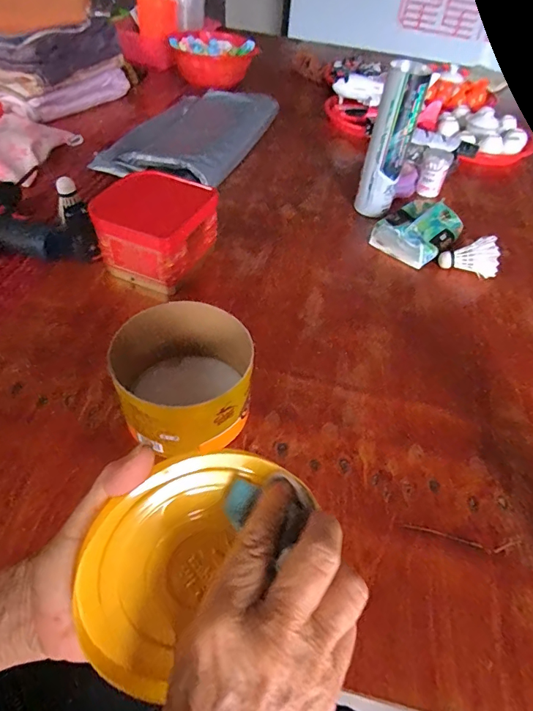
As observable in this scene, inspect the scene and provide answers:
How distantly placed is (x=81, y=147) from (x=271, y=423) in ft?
2.506

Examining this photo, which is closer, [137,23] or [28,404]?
[28,404]

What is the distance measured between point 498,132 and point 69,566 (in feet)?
3.822

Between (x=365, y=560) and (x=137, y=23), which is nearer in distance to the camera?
(x=365, y=560)

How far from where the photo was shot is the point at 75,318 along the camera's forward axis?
584 mm

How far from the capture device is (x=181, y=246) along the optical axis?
1.905 ft

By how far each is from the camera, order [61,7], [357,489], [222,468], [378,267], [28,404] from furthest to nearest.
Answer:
1. [61,7]
2. [378,267]
3. [28,404]
4. [357,489]
5. [222,468]

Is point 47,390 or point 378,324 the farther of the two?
point 378,324

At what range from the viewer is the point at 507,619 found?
0.379 m

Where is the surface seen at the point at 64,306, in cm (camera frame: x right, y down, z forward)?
(-27.6, -6.7, 59.7)

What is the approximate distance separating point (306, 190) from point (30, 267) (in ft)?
1.686

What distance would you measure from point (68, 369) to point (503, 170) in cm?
95.9

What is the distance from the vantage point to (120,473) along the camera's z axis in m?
0.217

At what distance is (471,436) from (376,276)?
11.44 inches

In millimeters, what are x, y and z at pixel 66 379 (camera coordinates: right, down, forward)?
(-236, 28, 515)

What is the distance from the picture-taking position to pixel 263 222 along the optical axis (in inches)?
30.02

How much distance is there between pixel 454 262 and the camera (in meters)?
0.692

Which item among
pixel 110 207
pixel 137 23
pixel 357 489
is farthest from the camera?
pixel 137 23

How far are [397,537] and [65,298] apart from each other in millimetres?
515

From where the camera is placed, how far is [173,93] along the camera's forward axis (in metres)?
1.140

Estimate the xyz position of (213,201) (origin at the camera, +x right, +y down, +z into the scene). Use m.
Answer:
(-0.076, -0.219, 0.620)

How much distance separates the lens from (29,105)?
899 mm

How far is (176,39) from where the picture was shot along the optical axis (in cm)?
113.8
